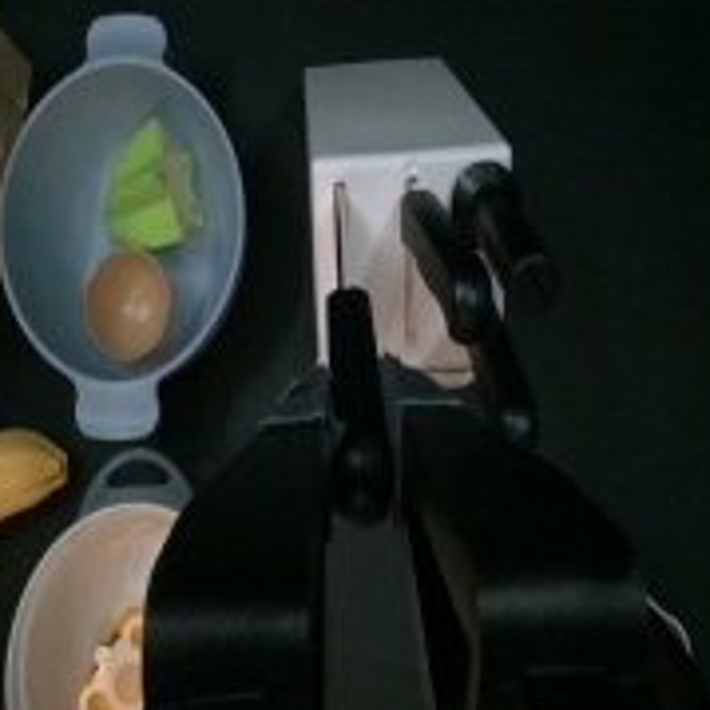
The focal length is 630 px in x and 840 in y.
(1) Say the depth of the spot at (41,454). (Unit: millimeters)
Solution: Estimated at 314 mm.
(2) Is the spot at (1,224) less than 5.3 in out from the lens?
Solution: no
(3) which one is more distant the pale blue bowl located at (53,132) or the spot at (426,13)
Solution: The spot at (426,13), it's more distant.
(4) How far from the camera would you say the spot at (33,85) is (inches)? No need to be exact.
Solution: The spot at (33,85) sits about 14 in away.
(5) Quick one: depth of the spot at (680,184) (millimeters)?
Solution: I'd say 353 mm.
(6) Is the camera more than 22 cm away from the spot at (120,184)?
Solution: yes
